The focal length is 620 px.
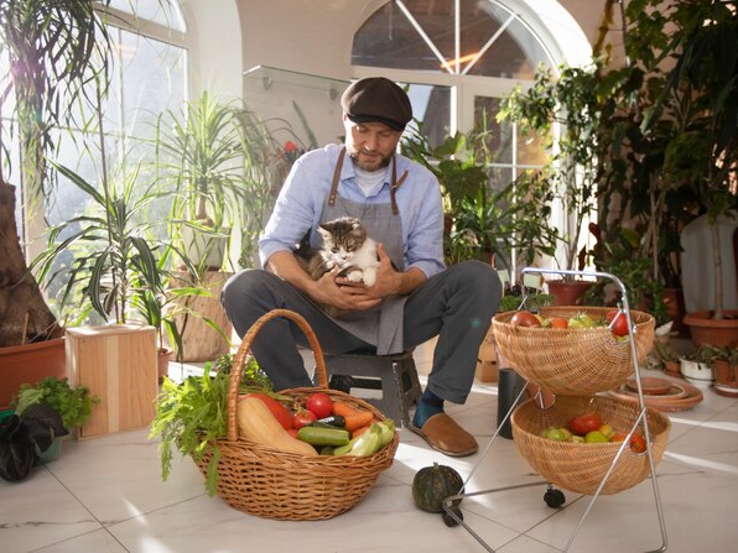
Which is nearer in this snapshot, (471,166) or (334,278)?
(334,278)

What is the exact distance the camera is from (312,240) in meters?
2.19

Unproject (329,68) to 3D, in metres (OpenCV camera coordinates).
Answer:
(-0.23, -1.24, 3.73)

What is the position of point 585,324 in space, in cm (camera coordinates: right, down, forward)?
(47, 11, 136)

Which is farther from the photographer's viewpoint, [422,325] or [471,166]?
[471,166]

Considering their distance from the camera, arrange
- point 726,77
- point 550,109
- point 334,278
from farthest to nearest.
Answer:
point 550,109, point 726,77, point 334,278

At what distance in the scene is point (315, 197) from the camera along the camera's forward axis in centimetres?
213

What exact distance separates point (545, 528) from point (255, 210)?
2.27m

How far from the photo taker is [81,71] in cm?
206

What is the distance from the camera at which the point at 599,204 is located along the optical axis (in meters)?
4.33

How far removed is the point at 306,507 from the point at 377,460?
0.63 feet

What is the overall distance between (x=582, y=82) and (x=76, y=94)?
3.03 meters

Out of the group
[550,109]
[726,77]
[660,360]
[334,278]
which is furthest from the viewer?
[550,109]

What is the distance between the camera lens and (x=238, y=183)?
334 cm

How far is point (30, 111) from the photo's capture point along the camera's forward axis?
2.03m

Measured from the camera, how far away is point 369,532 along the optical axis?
1396mm

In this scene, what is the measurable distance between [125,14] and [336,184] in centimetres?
183

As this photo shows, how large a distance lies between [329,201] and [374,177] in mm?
177

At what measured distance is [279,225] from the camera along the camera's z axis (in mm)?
2097

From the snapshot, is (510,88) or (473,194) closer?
(473,194)

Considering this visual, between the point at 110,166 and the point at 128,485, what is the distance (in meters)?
1.91

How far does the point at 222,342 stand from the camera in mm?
3161

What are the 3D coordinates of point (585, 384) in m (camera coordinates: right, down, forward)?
(0.45, 0.22, 1.29)
